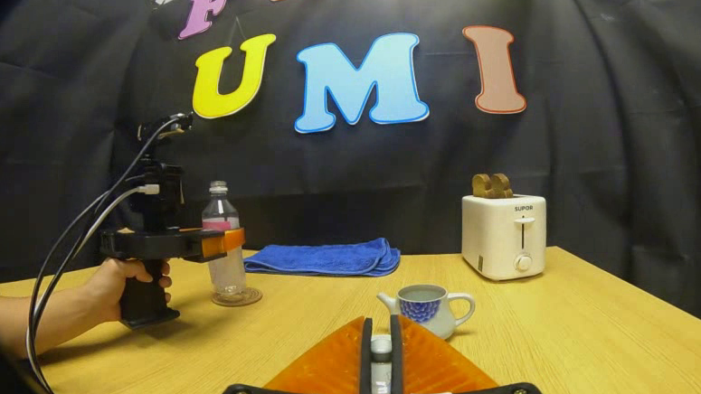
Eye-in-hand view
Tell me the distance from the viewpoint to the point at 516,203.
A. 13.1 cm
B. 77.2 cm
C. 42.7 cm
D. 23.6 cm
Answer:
C
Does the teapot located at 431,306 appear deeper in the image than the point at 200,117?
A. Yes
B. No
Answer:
B
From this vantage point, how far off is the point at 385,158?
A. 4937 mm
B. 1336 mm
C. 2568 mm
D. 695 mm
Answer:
D
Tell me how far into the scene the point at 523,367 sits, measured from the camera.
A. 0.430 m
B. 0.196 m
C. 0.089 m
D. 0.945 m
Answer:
B
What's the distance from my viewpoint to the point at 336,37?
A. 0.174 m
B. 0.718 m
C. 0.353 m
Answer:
B
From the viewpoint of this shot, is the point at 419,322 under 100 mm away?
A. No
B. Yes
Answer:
A
